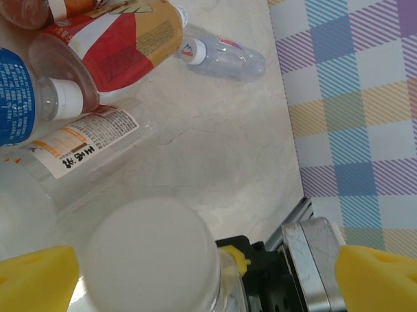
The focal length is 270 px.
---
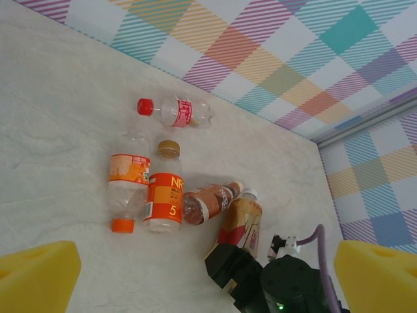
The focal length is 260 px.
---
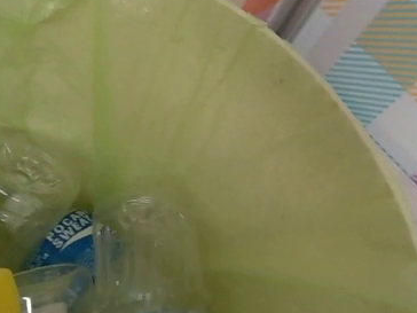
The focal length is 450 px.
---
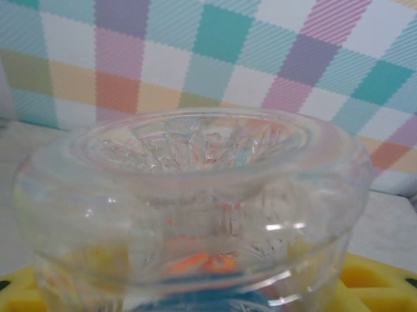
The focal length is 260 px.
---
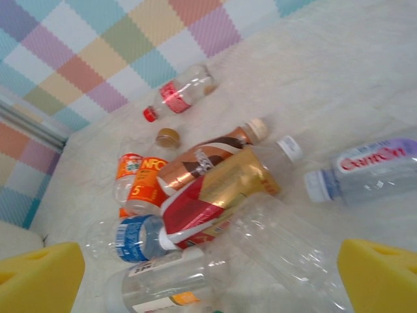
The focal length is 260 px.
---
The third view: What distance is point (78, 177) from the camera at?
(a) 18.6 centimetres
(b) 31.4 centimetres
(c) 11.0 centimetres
b
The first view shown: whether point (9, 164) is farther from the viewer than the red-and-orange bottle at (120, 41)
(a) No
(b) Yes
a
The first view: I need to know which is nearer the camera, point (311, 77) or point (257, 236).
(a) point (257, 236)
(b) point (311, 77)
a
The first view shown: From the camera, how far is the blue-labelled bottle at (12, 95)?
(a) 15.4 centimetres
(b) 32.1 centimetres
a
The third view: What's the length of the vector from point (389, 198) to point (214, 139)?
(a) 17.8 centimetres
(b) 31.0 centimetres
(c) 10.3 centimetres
c
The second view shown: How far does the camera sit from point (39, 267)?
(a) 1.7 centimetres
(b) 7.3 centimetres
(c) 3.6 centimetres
b
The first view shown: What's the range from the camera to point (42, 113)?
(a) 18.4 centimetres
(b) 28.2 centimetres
a
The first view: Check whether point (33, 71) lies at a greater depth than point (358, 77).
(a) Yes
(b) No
b
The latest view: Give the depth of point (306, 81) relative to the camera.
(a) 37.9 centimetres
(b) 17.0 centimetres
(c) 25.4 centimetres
a
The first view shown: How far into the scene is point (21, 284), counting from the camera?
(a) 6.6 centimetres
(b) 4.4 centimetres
a
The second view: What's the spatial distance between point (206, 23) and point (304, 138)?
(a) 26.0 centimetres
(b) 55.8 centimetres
b
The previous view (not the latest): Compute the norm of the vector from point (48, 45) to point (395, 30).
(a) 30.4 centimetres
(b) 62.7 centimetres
b
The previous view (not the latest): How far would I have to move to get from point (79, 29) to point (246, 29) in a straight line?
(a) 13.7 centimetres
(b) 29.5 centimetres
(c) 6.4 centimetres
b
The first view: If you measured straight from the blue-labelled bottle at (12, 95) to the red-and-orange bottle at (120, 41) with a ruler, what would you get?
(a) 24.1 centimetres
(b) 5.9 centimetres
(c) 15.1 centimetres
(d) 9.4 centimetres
d
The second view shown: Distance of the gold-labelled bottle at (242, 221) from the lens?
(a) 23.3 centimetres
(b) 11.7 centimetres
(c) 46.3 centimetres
c
